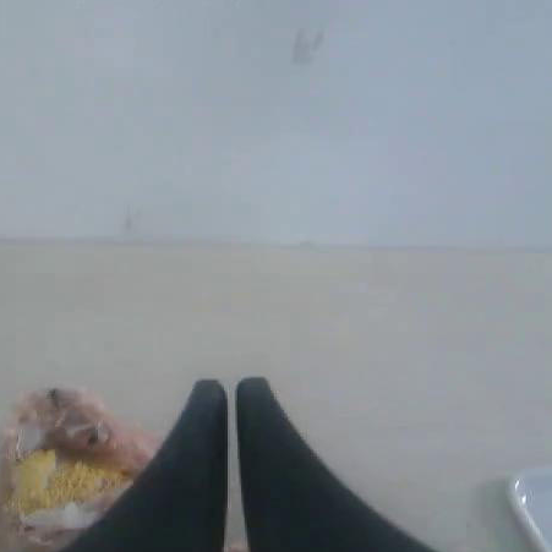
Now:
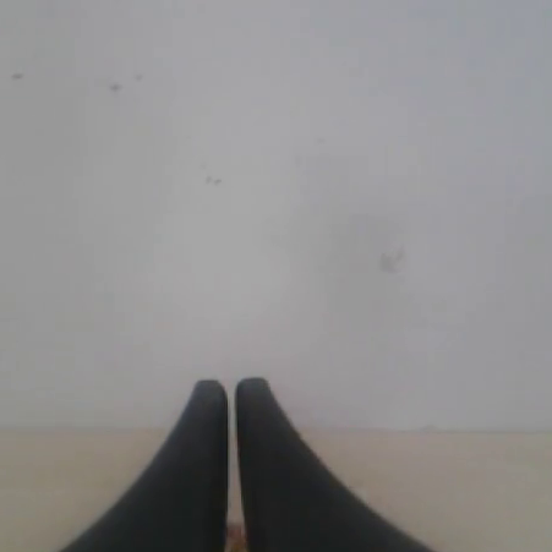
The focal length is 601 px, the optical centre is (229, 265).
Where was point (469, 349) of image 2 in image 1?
[374, 169]
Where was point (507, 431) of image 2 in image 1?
[395, 251]
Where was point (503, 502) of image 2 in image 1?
[379, 329]
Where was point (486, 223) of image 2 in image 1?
[424, 20]
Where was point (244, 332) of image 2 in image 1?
[118, 136]
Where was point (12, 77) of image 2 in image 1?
out of view
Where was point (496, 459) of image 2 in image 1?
[379, 282]
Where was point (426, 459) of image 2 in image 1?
[310, 282]
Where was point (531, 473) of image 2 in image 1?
[411, 297]
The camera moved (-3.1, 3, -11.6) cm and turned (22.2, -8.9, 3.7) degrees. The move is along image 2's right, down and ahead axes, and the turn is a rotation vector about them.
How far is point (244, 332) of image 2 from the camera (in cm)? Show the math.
Match in image 1: (118, 136)
Lens distortion: small
Without the rotation = (118, 136) rotated by (-22.2, 8.9, -3.7) degrees = (214, 377)
Parallax in y = 377 - 332 = 45 px
Pixels from centre = 377 - 265 = 112 px
Depth = (focal length × move down - pixels from centre × move ahead) / parallax = (601 × 3 - 112 × (-11.6)) / 45 = (1803 - (-1299.2)) / 45 = 3102.2 / 45 = 68.9 cm
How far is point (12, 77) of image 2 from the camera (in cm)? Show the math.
Match in image 1: out of view, so can't triangulate
Depth ≈ 59.9 cm
